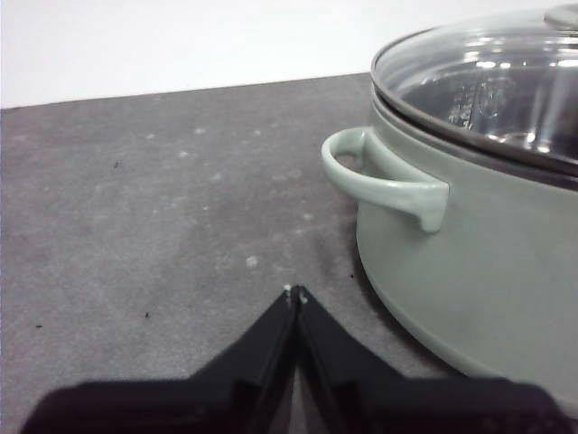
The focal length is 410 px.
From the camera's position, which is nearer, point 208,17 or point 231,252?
point 231,252

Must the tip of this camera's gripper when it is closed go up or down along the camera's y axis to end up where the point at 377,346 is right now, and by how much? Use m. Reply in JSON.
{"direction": "down", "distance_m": 0.052}

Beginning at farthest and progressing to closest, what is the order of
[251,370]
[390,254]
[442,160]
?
[390,254] > [442,160] > [251,370]

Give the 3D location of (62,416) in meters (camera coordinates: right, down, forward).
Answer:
(-0.030, 0.025, 0.052)

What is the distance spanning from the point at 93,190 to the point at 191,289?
0.21 meters

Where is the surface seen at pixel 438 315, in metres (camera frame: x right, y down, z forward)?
(0.071, 0.049, 0.205)

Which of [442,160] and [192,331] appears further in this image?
[192,331]

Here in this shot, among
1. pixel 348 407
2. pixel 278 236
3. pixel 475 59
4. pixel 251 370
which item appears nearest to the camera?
pixel 348 407

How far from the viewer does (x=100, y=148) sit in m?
0.53

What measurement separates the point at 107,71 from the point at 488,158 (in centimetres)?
69.8

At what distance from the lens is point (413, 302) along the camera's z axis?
8.58 inches

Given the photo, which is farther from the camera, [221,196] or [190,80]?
[190,80]

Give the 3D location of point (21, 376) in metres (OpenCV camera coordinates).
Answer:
(-0.165, 0.096, 0.247)

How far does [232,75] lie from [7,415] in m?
0.62

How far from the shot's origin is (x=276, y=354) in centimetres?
8.9

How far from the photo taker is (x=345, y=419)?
64 mm

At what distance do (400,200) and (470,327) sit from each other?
0.07 m

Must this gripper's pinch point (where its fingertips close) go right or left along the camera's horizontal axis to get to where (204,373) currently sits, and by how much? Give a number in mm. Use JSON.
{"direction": "left", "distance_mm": 18}

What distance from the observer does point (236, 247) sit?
342mm

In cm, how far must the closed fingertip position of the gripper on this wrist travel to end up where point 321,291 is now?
16.5

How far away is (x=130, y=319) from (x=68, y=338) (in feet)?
0.13

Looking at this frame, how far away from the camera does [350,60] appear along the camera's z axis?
2.481ft

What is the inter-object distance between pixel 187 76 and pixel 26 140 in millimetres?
274

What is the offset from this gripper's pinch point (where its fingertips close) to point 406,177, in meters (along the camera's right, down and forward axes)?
(0.050, -0.045, 0.051)

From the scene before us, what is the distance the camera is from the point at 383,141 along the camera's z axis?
0.21 metres

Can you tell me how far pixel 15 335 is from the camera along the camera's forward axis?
0.27 m

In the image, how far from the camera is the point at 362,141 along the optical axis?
22.3cm
